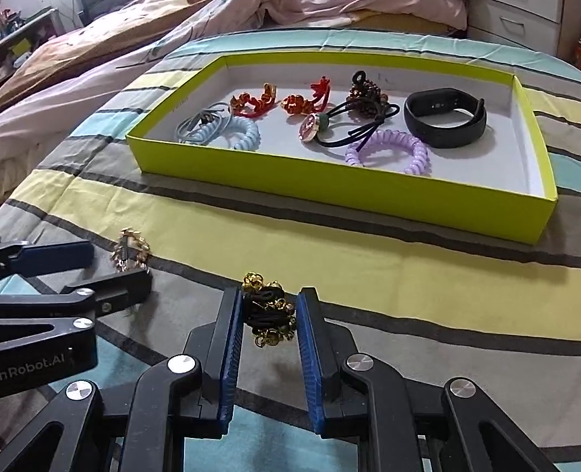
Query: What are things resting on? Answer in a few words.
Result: A striped cloth
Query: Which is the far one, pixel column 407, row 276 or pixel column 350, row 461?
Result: Pixel column 407, row 276
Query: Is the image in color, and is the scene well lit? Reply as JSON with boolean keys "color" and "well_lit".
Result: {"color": true, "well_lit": true}
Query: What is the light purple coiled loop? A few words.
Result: A spiral hair tie
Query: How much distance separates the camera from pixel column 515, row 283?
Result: 5.6 in
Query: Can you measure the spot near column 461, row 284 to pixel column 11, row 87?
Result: 41.7 in
